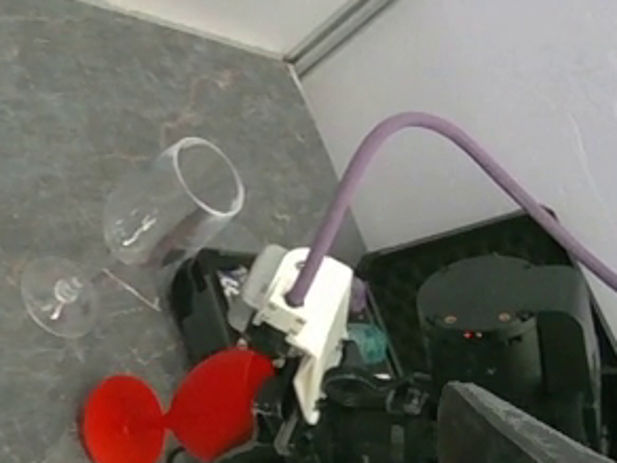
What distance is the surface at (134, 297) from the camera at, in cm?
~73.5 cm
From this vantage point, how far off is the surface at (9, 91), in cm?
~74.5 cm
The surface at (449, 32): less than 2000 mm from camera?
Yes
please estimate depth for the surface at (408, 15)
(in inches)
~42.9 in
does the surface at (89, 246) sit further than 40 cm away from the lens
Yes
